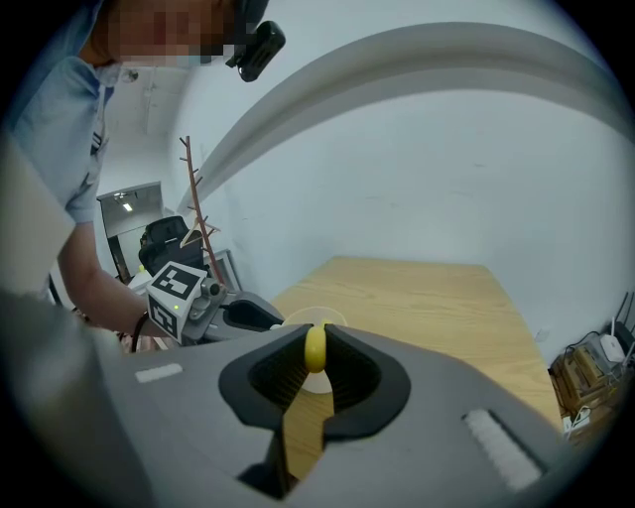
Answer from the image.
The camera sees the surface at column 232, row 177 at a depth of 930 millimetres.
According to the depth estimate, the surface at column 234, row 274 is 1447 millimetres from the camera.
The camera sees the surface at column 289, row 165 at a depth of 649 millimetres.
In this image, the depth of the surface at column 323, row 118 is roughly 483 millimetres.
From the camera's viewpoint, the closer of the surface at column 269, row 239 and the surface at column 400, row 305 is the surface at column 400, row 305.
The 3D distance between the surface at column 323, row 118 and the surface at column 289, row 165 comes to 261 millimetres.
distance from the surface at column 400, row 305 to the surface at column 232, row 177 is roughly 1213 millimetres
